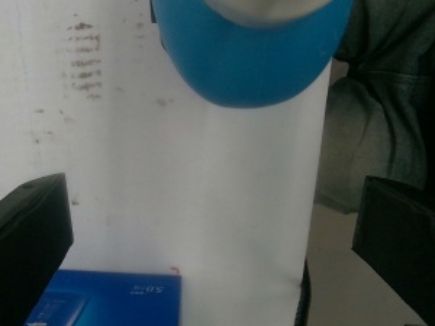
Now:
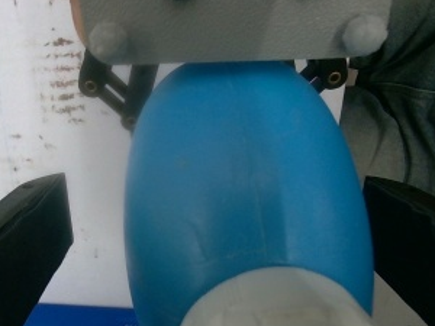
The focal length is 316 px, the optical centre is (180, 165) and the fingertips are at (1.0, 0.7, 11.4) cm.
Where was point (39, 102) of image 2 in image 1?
[61, 79]
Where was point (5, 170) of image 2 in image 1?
[28, 142]
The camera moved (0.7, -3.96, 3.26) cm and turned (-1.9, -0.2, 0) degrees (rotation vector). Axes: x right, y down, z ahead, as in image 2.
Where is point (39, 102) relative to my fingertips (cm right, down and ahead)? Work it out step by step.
Same point in image 1: (61, 79)
Lens distortion: small
Without the rotation = (61, 79) rotated by (1.9, 0.2, 0) degrees = (61, 68)
Shift in y = 68 − 102 = -34 px
Pixels from centre = 68 − 165 = -97 px
Depth = (focal length × move down − pixels from centre × move ahead) / shift = (316 × (-3.96) − (-97) × 3.26) / (-34) = (-1251.36 − (-316.22)) / (-34) = -935.14 / (-34) = 27.5 cm
Right of the camera = (x − centre x) × depth / focal length = (39 − 180) × 27.5 / 316 = -12.3 cm
Down from the camera = (y − centre y) × depth / focal length = (102 − 165) × 27.5 / 316 = -5.5 cm
Offset = (right, down, depth) − fingertips = (-12.3, -5.5, 27.5) − (1.0, 0.7, 11.4) = (-13.3, -6.2, 16.1) cm
Between the fingers? no
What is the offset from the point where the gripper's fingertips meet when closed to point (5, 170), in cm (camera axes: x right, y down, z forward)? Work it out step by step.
Same point in image 1: (28, 142)
Lens distortion: small
Without the rotation = (28, 142) rotated by (1.9, 0.2, 0) degrees = (29, 131)
Shift in y = 131 − 170 = -39 px
Pixels from centre = 131 − 165 = -34 px
Depth = (focal length × move down − pixels from centre × move ahead) / shift = (316 × (-3.96) − (-34) × 3.26) / (-39) = (-1251.36 − (-110.84)) / (-39) = -1140.52 / (-39) = 29.2 cm
Right of the camera = (x − centre x) × depth / focal length = (5 − 180) × 29.2 / 316 = -16.2 cm
Down from the camera = (y − centre y) × depth / focal length = (170 − 165) × 29.2 / 316 = 0.5 cm
Offset = (right, down, depth) − fingertips = (-16.2, 0.5, 29.2) − (1.0, 0.7, 11.4) = (-17.2, -0.2, 17.8) cm
Between the fingers? no
